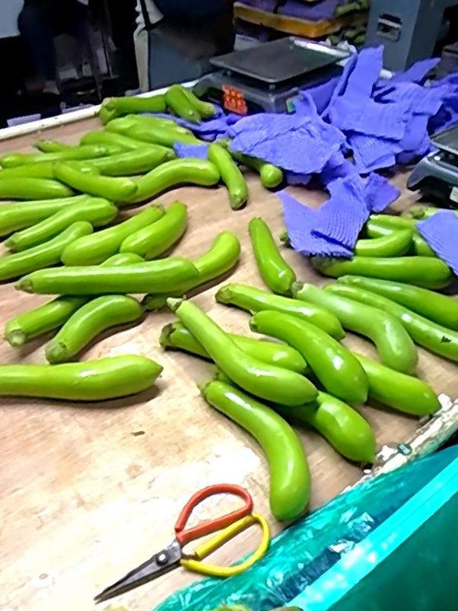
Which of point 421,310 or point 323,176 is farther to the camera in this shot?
point 323,176

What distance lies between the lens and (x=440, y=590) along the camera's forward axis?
587mm

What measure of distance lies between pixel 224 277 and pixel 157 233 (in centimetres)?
14.6

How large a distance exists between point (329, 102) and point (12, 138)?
0.798m

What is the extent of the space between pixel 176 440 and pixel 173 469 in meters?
0.038

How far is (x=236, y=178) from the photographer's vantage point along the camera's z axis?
1.036 meters

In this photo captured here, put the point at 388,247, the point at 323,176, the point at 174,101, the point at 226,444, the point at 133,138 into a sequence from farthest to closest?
the point at 174,101, the point at 133,138, the point at 323,176, the point at 388,247, the point at 226,444

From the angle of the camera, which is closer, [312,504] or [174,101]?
[312,504]

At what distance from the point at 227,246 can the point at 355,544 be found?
20.30 inches

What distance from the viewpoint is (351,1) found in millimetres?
1764

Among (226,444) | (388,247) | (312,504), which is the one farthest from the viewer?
(388,247)

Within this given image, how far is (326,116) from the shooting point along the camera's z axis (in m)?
1.227

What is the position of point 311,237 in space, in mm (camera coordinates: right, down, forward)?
(140, -116, 867)

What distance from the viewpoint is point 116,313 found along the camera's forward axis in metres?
0.760

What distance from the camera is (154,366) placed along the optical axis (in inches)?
26.22

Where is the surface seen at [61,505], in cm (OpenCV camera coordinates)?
(-18.6, 22.2, 56.7)

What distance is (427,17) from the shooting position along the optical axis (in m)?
1.601

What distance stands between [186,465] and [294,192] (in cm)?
65.1

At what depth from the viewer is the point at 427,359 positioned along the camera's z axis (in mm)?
716

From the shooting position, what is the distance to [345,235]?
86.7cm

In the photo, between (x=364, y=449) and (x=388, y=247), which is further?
(x=388, y=247)

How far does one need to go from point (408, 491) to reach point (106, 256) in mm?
577

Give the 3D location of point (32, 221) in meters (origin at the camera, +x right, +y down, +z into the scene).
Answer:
(-0.361, -0.154, 0.935)
